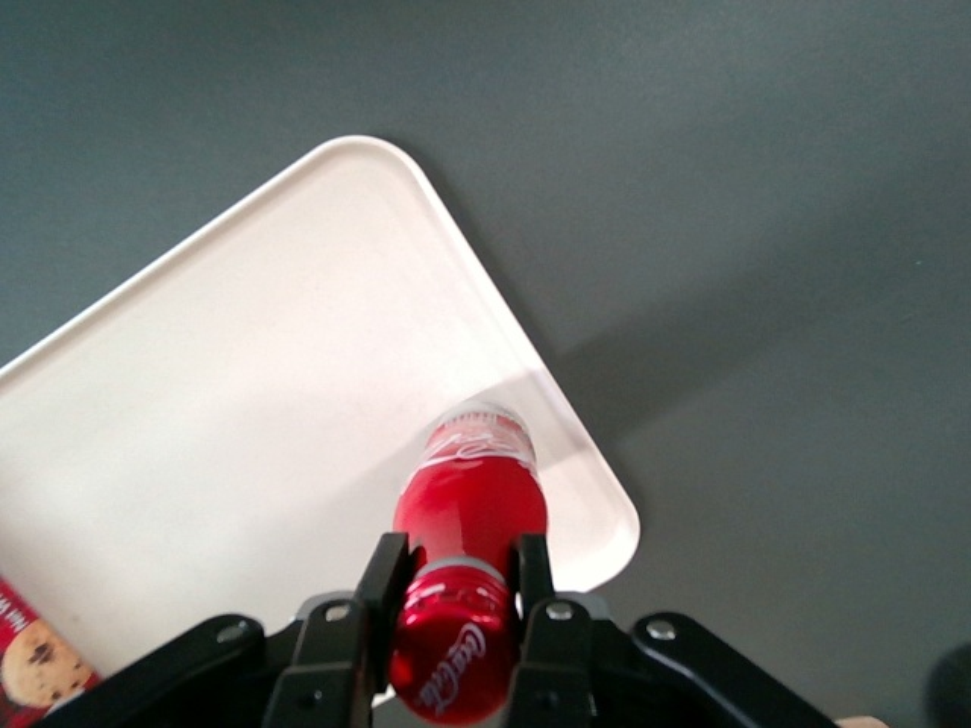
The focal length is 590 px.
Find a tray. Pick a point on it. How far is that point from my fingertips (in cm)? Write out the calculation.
Where the fingertips would meet: at (455, 565), depth ≈ 15.5 cm
Tray: at (210, 436), depth ≈ 29.1 cm
Forward = object depth − fingertip depth = 29.1 − 15.5 = 13.6 cm
Right of the fingertips ≈ -13.1 cm
Down from the fingertips ≈ -1.8 cm
Total distance = √(forward² + right² + down²) = √(13.6² + (-13.1)² + (-1.8)²) = 19.0 cm
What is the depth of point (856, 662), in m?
0.341
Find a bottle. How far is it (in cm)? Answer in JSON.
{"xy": [471, 499], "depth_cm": 15.8}
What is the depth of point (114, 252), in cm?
26.8
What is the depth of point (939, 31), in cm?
25.8
